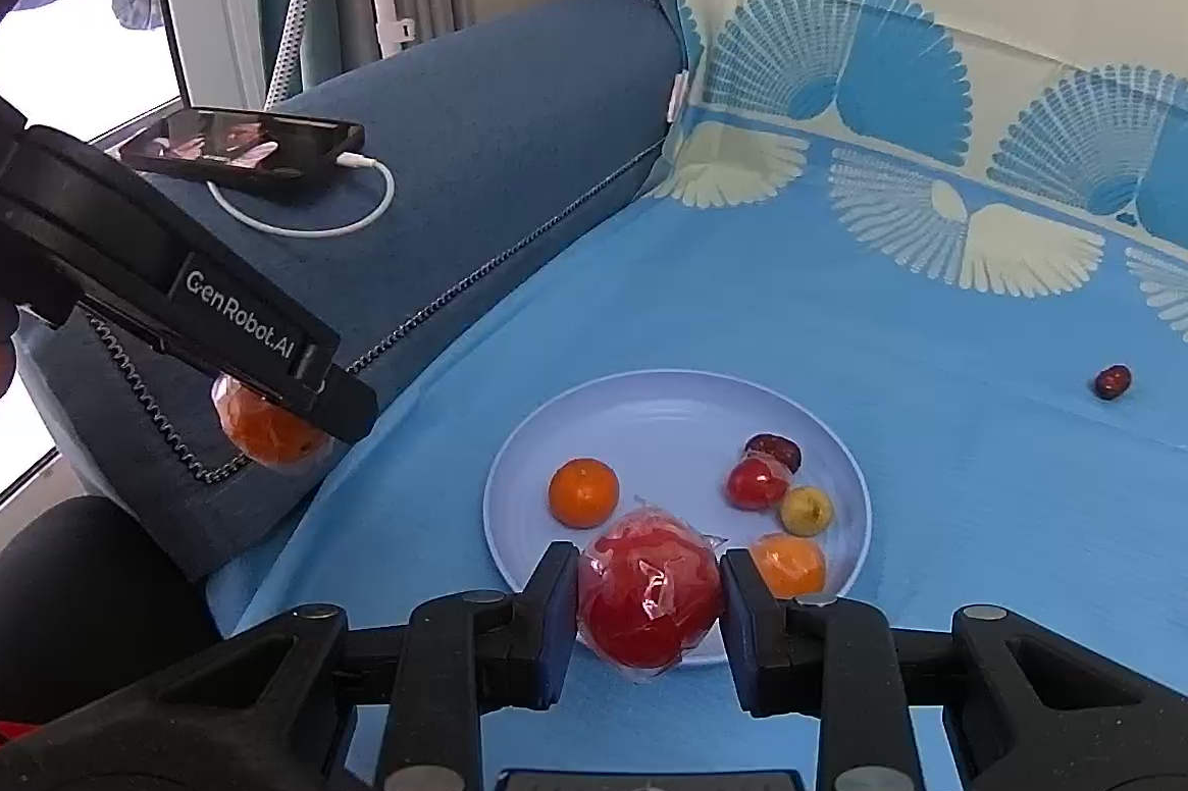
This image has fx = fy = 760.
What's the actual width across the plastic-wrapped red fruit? 3 cm
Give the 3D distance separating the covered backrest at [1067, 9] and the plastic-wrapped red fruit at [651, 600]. 67 cm
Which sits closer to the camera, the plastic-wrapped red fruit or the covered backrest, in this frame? the plastic-wrapped red fruit
